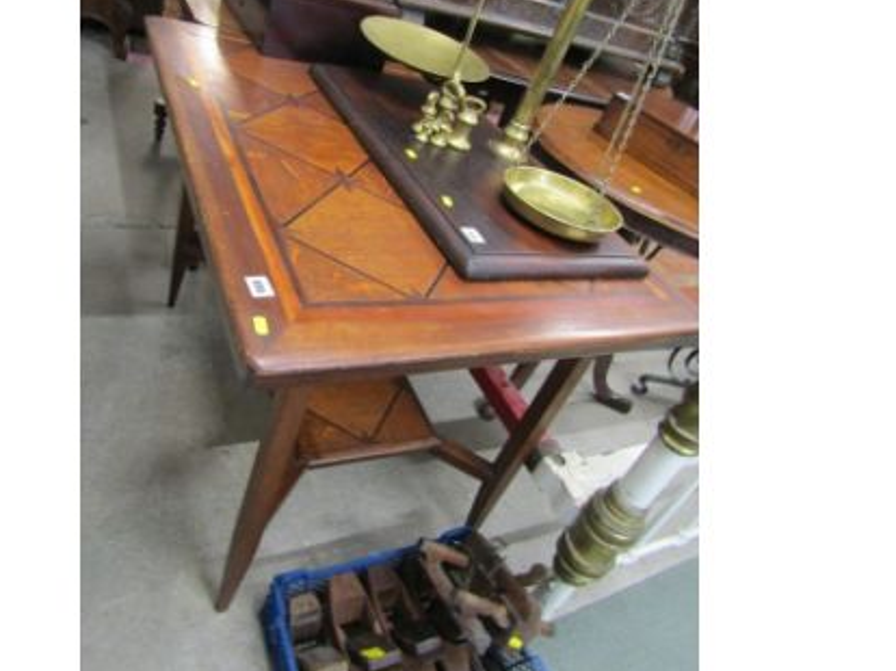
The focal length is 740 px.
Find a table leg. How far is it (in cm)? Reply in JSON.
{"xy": [265, 488], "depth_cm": 157.2}
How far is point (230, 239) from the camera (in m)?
1.276
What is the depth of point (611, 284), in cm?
154.4
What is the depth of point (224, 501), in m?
2.145
